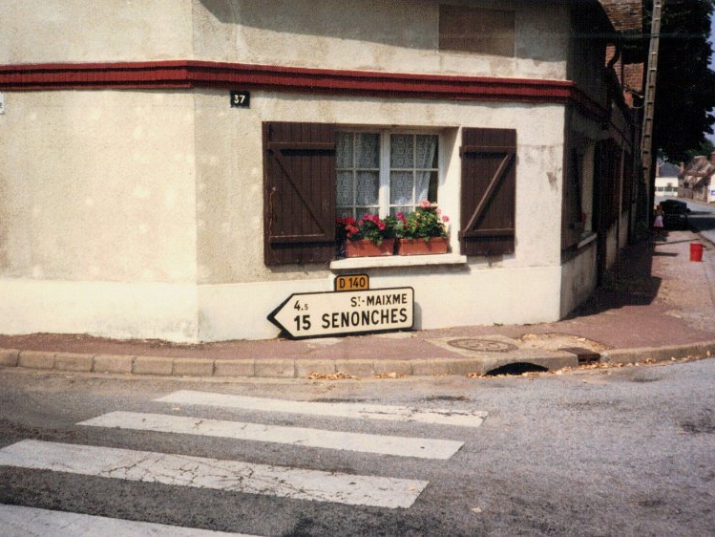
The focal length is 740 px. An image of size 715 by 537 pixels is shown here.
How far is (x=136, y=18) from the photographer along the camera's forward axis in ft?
28.7

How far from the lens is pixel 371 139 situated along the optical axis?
1002cm

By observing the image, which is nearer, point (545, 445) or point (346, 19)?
point (545, 445)

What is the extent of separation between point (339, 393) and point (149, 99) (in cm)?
426

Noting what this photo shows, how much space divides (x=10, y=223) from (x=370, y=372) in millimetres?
5022

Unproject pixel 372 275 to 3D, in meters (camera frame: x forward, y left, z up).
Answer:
(9.81, -0.20, -0.10)

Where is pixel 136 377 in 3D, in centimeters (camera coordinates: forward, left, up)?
(784, 235, -116)

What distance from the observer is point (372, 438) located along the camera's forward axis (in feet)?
18.7

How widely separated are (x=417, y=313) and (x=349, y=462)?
5.09 metres

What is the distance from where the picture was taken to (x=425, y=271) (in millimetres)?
10089

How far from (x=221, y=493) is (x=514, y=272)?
22.8 ft

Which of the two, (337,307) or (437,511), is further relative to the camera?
(337,307)

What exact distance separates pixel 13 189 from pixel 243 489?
6385mm

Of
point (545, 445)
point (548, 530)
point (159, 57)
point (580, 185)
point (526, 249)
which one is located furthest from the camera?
point (580, 185)

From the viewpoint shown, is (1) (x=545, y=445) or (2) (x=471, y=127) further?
(2) (x=471, y=127)

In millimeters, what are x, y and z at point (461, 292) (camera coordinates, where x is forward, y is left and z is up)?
(10333, -1459, -341)

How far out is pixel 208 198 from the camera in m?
8.87

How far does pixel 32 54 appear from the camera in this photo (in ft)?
29.8

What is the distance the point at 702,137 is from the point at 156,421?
4189 centimetres

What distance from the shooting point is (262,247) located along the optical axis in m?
9.21

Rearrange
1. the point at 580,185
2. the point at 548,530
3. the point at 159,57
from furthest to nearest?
the point at 580,185
the point at 159,57
the point at 548,530

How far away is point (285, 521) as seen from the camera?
4.12 metres

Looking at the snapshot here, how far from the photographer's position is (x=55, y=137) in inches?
358
